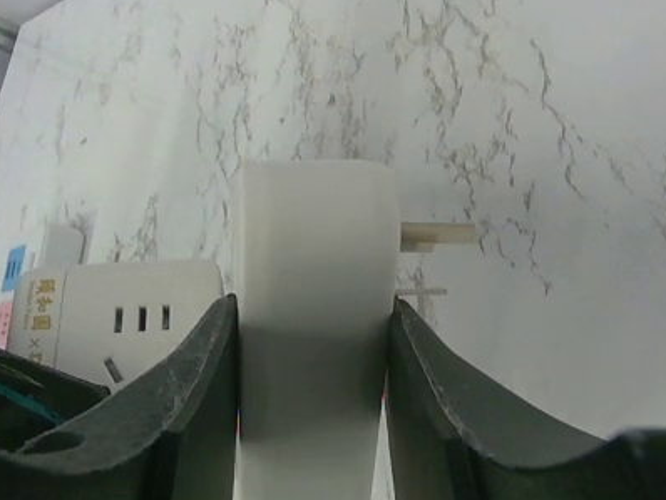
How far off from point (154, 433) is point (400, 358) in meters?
0.052

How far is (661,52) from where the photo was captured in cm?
21.0

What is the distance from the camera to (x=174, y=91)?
0.441m

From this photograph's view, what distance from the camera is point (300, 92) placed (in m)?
0.341

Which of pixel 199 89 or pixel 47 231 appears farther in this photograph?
pixel 47 231

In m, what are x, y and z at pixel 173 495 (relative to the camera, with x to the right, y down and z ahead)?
(-0.018, 0.028, 0.074)

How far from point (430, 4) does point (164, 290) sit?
0.612 feet

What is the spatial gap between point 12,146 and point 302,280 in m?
0.641

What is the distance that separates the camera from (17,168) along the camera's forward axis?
638 mm

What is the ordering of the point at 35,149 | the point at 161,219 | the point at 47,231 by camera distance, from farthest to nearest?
the point at 35,149
the point at 47,231
the point at 161,219

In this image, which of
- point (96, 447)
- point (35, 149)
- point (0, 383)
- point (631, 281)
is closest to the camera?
point (96, 447)

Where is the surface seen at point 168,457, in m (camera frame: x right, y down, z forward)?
(-0.018, 0.023, 0.072)

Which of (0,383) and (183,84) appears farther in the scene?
(183,84)

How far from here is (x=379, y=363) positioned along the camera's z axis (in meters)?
0.134

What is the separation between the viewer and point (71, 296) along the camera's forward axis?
18.3cm

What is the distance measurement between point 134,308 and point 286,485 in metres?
0.067

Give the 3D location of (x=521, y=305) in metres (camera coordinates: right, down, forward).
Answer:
(0.064, 0.019, 0.225)

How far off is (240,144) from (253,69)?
0.048m

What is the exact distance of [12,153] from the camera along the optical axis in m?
0.657

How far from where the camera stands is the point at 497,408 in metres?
0.086

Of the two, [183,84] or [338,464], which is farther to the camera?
[183,84]

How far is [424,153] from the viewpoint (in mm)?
272

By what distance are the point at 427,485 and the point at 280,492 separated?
0.062 metres
